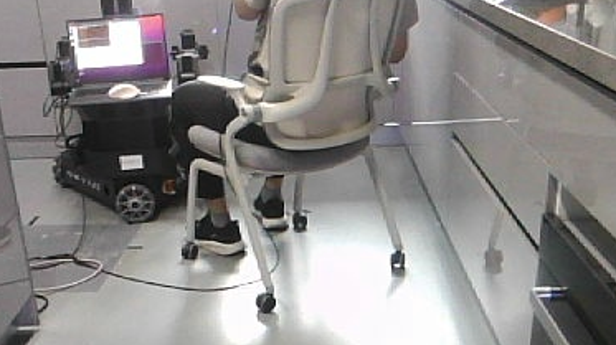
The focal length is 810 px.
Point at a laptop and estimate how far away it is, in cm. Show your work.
Pixel: (114, 48)
Edge pixels: (73, 58), (167, 52)
Apparent span = √((167 − 73)² + (58 − 52)²) = 94 px
Physical span ≈ 35.0 cm
Depth = focal length × physical span ÷ apparent span = 810 × 35.0 ÷ 94 = 301.6 cm
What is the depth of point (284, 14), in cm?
204.7
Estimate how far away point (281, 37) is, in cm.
208.3
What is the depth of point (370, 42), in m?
2.211
